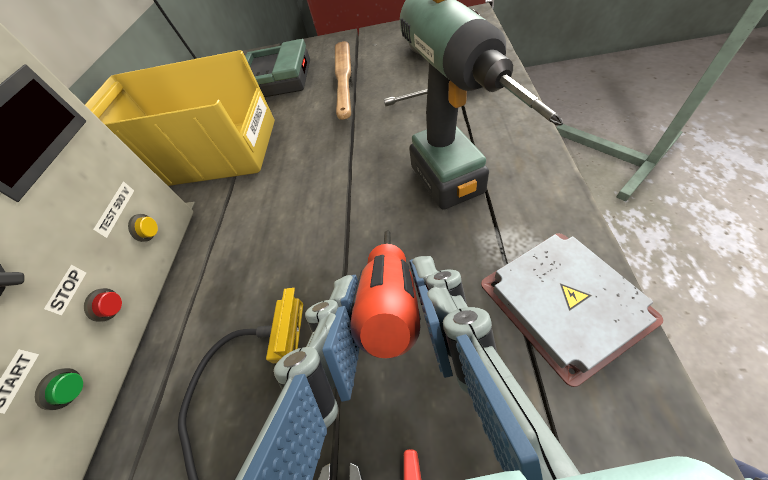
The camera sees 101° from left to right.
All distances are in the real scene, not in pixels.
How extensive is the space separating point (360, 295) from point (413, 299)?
24mm

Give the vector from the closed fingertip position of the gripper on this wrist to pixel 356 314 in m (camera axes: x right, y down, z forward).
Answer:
(-0.013, -0.002, -0.037)

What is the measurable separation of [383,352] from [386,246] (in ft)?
0.32

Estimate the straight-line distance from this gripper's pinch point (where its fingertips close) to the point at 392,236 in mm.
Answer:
238

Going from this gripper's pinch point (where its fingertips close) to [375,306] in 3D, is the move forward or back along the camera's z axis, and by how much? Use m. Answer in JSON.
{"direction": "back", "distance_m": 0.040}

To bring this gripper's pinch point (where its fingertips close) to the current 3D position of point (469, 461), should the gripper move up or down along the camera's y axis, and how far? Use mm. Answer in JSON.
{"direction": "down", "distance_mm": 151}

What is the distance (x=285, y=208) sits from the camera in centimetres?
46.1

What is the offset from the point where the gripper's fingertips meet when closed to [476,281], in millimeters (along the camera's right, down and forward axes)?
(100, 13, 182)

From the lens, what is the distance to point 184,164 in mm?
495

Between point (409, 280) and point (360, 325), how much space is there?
39 mm

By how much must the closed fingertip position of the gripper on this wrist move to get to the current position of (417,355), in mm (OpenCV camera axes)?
(31, 83, 148)

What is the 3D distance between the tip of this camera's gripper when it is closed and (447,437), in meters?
0.18

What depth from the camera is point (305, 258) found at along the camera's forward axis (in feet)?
1.33

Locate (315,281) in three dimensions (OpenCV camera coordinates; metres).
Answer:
(-0.083, 0.050, 0.383)

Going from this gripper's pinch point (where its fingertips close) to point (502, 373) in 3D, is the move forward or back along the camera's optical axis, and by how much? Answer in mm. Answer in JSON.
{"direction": "back", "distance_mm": 79}

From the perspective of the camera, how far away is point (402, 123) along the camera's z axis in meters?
0.53

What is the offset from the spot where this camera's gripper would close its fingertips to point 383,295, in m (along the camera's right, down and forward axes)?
(-0.002, -0.010, -0.037)

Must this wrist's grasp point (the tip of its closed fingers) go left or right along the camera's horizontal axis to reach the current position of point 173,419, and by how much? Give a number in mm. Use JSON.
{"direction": "left", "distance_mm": 214}

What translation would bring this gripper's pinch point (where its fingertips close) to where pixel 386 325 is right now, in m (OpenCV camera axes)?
(-0.001, 0.001, -0.042)

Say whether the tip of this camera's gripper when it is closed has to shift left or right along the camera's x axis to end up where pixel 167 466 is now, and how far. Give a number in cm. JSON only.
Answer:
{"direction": "left", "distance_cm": 20.4}
